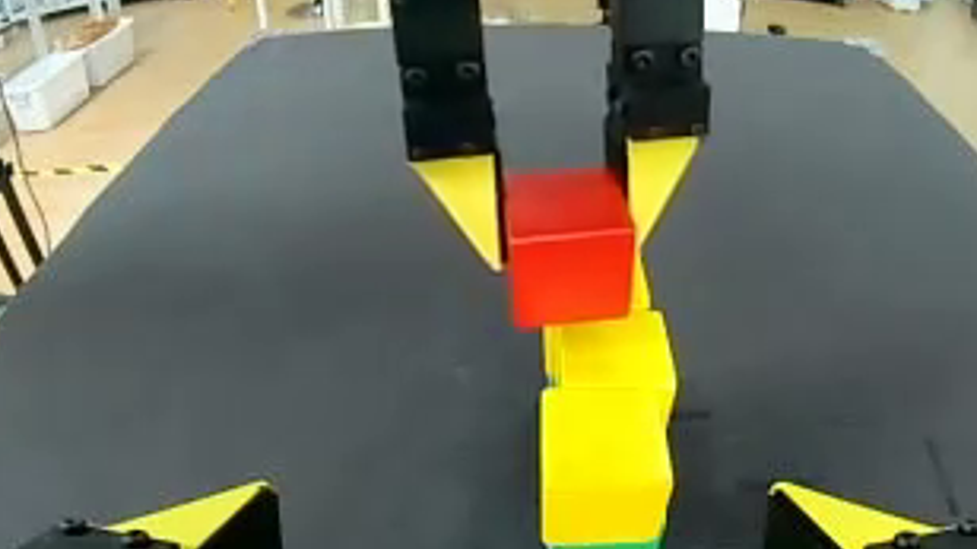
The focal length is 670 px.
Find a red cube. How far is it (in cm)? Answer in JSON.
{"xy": [572, 242], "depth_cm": 16.3}
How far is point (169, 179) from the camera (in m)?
0.425
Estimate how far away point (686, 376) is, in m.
0.290
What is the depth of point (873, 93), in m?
0.554
